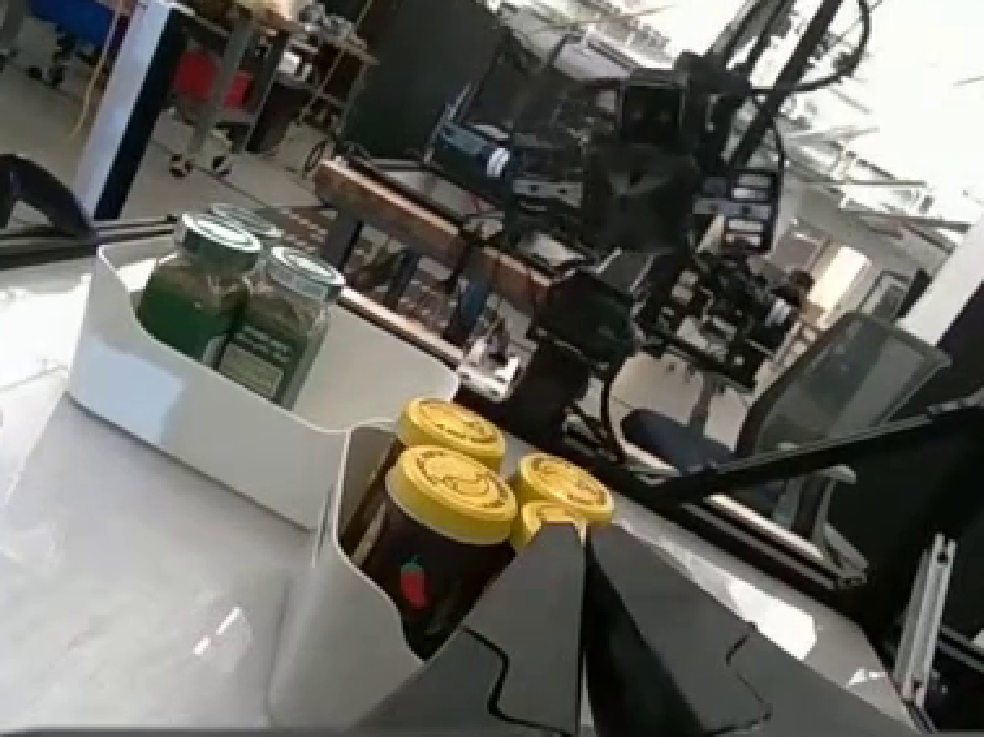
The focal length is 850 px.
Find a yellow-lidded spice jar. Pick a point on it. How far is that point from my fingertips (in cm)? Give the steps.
Where the fingertips would meet: at (590, 566), depth: about 11.0 cm
Yellow-lidded spice jar: at (433, 545), depth: about 29.3 cm
Ahead = object depth - fingertip depth = 29.3 - 11.0 = 18.3 cm
Right of the fingertips: about -3.7 cm
Down from the fingertips: about 2.5 cm
Straight-line distance = sqrt(ahead^2 + right^2 + down^2) = sqrt(18.3^2 + (-3.7)^2 + 2.5^2) = 18.8 cm
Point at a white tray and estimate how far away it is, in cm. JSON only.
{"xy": [264, 449], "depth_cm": 43.5}
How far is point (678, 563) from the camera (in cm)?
68.1
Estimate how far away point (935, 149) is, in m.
4.224
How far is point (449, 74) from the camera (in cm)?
351.7
